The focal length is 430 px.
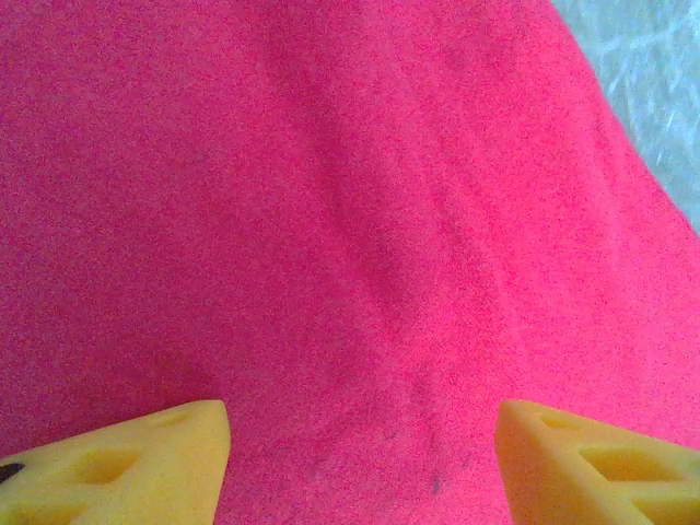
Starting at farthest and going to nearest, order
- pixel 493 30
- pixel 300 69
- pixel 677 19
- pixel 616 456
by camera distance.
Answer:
1. pixel 677 19
2. pixel 493 30
3. pixel 300 69
4. pixel 616 456

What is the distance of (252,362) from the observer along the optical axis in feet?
0.312

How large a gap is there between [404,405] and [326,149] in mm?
69

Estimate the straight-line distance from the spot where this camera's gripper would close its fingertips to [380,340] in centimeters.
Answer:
2.3

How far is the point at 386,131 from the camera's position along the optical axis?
10.8cm

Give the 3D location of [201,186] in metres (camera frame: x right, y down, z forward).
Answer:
(-0.032, -0.016, 0.088)

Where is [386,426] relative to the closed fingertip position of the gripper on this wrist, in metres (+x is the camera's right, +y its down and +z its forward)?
(0.007, 0.008, 0.019)

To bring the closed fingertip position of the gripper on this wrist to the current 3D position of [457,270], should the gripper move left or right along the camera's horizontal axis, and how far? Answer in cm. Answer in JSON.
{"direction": "right", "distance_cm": 2.7}

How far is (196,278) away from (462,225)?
72 millimetres

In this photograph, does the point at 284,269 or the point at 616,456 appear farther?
the point at 284,269

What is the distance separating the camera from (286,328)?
99 millimetres

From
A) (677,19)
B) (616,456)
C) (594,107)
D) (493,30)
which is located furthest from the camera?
(677,19)

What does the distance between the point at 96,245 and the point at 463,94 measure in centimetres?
10.0

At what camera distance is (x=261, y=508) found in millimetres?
99

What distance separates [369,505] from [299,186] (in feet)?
0.277

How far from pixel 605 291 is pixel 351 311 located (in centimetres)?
10.4

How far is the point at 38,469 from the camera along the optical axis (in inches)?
2.50

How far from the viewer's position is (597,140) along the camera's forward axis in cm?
14.8

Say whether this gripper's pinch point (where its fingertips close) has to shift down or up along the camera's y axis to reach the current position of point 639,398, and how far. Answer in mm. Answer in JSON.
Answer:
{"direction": "down", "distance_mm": 20}

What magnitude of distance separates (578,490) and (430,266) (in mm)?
63

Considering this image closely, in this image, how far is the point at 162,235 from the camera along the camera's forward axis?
0.277 ft

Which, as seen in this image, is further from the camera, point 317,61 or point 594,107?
point 594,107

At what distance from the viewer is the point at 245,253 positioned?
0.093 m

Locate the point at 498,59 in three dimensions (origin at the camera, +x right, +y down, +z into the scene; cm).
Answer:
(4.2, -6.0, 12.6)

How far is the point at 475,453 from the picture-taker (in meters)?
0.130

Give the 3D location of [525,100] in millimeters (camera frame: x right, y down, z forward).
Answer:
(52, -50, 131)

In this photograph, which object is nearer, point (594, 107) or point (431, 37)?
point (431, 37)
